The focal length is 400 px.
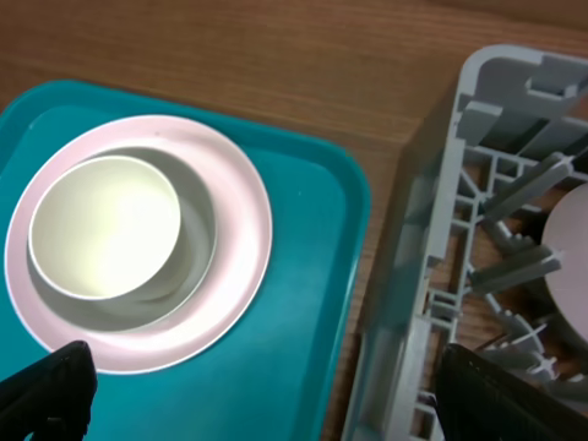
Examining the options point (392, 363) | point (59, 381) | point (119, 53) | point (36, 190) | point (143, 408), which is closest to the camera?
point (59, 381)

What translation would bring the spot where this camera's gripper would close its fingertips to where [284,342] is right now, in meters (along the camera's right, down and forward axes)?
(0.001, 0.048, 0.174)

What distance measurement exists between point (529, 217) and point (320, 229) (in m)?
0.148

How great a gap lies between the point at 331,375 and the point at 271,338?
0.046 meters

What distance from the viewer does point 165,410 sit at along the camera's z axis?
0.251m

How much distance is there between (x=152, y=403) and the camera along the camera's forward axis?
0.828 ft

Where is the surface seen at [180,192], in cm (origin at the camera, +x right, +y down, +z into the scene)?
(-8.1, -2.0, 27.9)

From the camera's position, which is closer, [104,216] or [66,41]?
[104,216]

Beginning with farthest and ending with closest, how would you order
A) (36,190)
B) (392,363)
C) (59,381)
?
(36,190) → (392,363) → (59,381)

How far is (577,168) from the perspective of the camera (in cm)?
29.8

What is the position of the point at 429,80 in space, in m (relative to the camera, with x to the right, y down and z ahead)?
(0.115, -0.120, 0.349)

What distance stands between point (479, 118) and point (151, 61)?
27.3cm

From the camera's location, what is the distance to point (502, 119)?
0.904 feet

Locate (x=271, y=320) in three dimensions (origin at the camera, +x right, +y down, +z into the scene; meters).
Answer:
(-0.016, 0.068, 0.273)

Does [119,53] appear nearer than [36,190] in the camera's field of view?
No

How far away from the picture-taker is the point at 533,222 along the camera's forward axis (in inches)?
11.44

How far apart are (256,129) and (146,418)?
0.712ft

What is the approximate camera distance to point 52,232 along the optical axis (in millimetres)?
193

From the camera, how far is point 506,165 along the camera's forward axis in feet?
0.999

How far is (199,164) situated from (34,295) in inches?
5.80

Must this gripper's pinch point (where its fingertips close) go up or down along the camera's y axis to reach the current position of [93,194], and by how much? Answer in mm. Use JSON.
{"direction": "up", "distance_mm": 48}

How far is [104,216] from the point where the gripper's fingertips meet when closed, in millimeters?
144

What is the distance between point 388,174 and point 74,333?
0.834ft

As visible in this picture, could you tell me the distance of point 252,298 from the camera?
0.259m

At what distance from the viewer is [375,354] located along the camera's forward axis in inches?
8.74

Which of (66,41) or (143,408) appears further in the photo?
(66,41)

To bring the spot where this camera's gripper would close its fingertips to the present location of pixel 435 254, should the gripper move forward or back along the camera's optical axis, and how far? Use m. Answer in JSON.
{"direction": "forward", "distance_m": 0.095}
